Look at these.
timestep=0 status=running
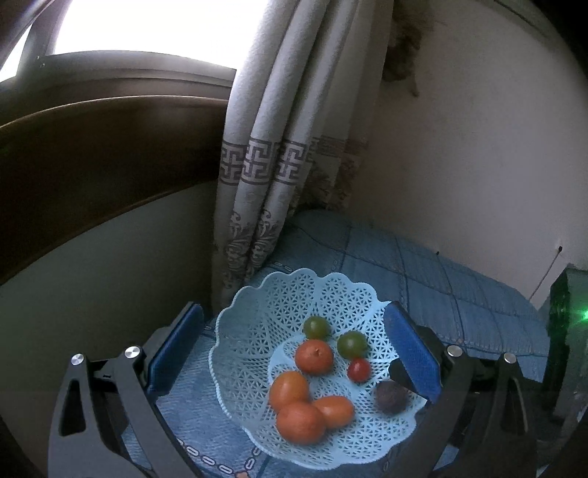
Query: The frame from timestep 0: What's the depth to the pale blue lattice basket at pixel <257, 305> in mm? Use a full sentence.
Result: From where the picture was taken, the pale blue lattice basket at pixel <257, 305> is about 233 mm away.
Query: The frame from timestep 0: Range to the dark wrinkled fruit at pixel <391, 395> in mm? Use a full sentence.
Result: The image puts the dark wrinkled fruit at pixel <391, 395> at a depth of 166 mm.
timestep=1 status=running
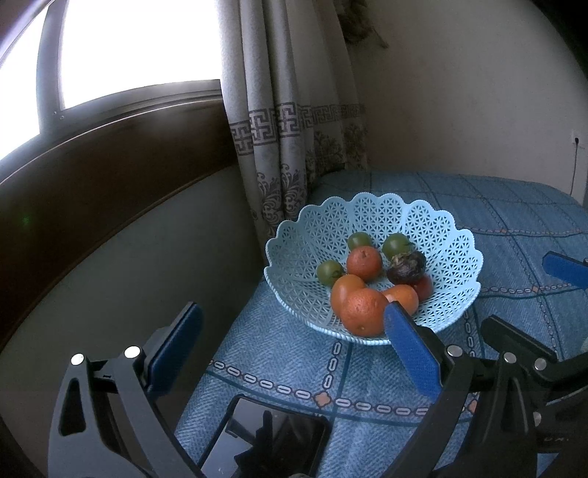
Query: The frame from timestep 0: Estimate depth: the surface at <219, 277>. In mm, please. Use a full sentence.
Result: Looking through the camera, the surface at <219, 277> is about 319 mm away.
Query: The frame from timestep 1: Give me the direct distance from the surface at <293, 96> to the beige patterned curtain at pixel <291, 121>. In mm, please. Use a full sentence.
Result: The segment joining the surface at <293, 96> and the beige patterned curtain at pixel <291, 121> has a length of 37 mm.
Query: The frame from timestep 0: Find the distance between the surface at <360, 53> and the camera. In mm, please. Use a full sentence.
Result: The image puts the surface at <360, 53> at a depth of 391 mm.
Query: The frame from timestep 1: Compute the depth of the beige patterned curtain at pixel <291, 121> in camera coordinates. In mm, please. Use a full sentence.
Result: The depth at the beige patterned curtain at pixel <291, 121> is 274 mm.
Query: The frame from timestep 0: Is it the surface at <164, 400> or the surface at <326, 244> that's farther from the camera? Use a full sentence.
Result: Of the pair the surface at <164, 400> and the surface at <326, 244>, the one farther out is the surface at <326, 244>.
